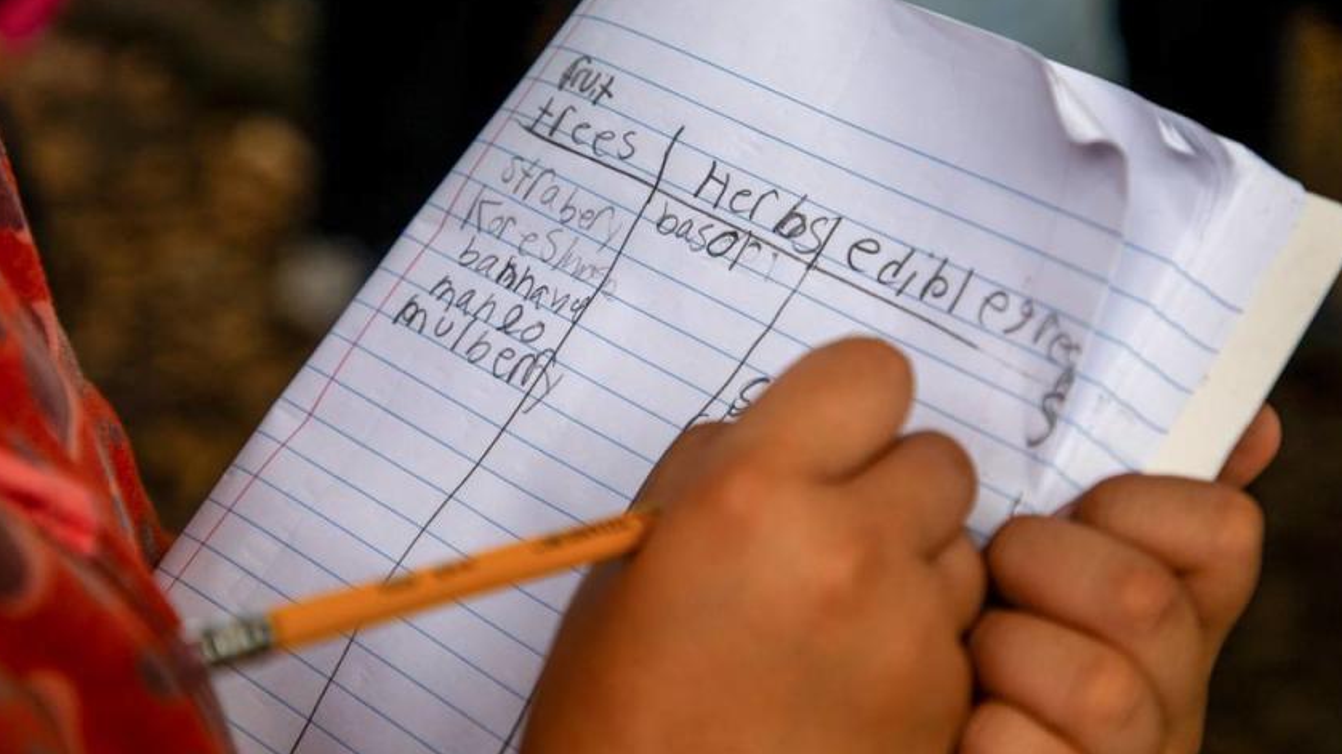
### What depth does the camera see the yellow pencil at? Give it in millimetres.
472 mm

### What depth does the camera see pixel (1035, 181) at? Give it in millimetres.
546 mm

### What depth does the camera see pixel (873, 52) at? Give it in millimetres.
565 mm

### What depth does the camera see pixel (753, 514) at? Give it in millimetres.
468 mm

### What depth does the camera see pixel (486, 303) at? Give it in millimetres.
582 mm

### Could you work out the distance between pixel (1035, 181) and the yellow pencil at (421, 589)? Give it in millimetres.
176 mm

